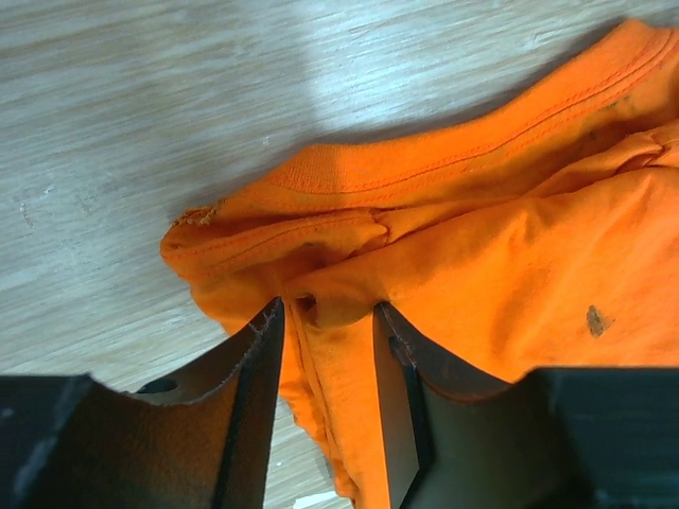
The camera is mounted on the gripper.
Query: Estimate the true distance between the orange t-shirt located at column 509, row 232 and the spot at column 393, row 478. Answer in a sentence.
Result: A straight line from the orange t-shirt located at column 509, row 232 to the spot at column 393, row 478 would be 94 millimeters long.
Query: What's the camera's distance to the spot at column 572, row 234? Answer in a sentence.
Result: From the viewpoint of this photo, the spot at column 572, row 234 is 156 millimeters away.
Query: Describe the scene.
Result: A crumpled orange garment with stitched edges and a few dark stains lies on a pale wood-grain surface. Two dark gripper fingers reach in from the bottom of the view, on either side of a fold in the fabric.
Query: Would you say the orange t-shirt located at column 509, row 232 sits under 340 millimeters away from the camera?
Result: Yes
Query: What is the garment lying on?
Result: The garment is lying on a light wood-grain surface.
Query: Nearer to camera: the spot at column 643, row 410, or the spot at column 13, row 102? Answer in a sentence.
Result: Looking at the spot at column 643, row 410 and the spot at column 13, row 102, the camera sits closer to the spot at column 643, row 410.
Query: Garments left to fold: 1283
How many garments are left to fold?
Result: There are 1283 garments left to fold.
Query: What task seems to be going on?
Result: The gripper seems to be grasping or handling a piece of orange clothing, perhaps to fold or move it.
